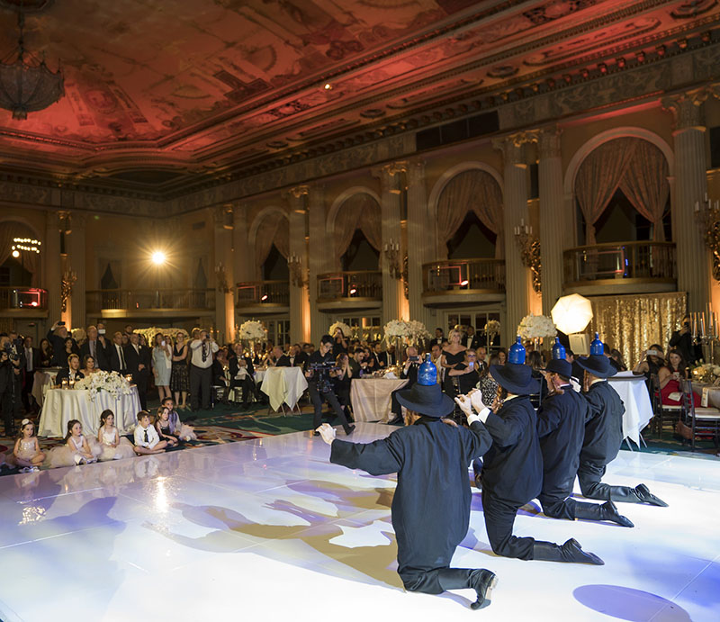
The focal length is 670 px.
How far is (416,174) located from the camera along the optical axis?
57.5 ft

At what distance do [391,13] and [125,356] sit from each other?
8163 millimetres

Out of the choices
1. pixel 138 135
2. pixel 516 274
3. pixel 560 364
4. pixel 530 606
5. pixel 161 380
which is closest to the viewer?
pixel 530 606

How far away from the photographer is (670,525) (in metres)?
4.88

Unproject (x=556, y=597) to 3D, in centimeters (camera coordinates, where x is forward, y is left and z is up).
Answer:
(355, -105, -152)

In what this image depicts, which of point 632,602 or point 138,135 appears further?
point 138,135

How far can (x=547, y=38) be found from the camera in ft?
43.7

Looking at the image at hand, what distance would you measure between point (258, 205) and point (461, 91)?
8.55m

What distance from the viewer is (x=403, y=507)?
3.53m

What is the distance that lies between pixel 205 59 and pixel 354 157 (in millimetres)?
4990

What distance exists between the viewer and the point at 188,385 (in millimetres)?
13492

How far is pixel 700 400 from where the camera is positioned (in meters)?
8.46

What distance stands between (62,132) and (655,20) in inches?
624

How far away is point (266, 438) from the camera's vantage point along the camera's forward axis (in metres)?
9.23

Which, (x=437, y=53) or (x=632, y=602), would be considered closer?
(x=632, y=602)

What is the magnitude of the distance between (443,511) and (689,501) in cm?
307

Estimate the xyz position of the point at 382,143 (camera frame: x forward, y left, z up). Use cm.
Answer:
(1816, -60, 456)

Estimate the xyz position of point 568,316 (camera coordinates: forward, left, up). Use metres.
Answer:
(12.86, -4.02, -0.10)

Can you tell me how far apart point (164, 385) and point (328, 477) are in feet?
24.1

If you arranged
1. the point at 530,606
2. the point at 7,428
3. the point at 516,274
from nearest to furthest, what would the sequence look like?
the point at 530,606, the point at 7,428, the point at 516,274

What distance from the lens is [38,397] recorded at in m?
12.0

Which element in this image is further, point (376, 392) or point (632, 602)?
point (376, 392)

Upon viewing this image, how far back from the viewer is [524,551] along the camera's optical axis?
4074mm
